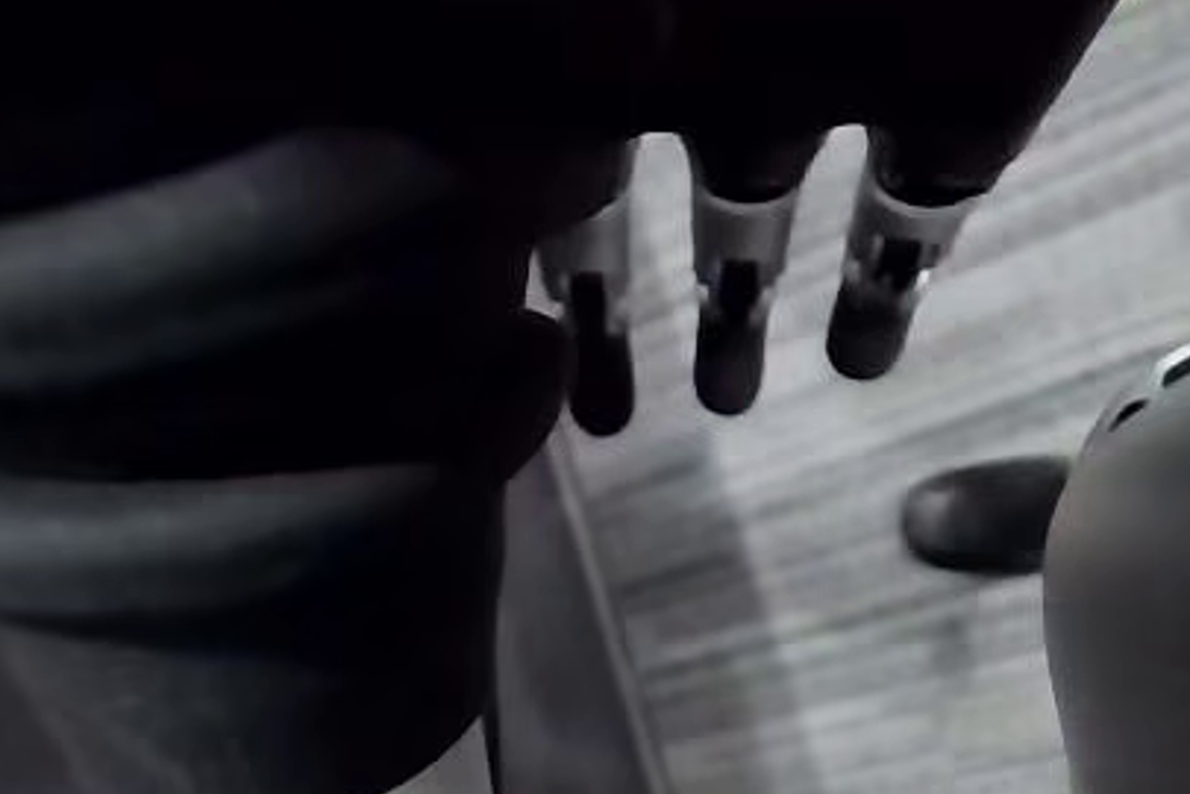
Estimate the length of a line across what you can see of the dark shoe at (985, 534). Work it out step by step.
Physical size ≈ 7.1 cm
Edge pixels: (985, 463), (985, 574)
Size in pixels = 574 - 463 = 111 px
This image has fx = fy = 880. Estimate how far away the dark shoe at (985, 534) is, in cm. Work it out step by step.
Depth = focal length * physical size / size in pixels = 880 * 7.1 / 111 = 56.3 cm
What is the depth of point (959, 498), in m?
0.554
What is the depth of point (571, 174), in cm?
6.3
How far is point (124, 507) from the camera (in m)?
0.052
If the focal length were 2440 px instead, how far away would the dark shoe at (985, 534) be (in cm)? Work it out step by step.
Depth = focal length * physical size / size in pixels = 2440 * 7.1 / 111 = 156.1 cm
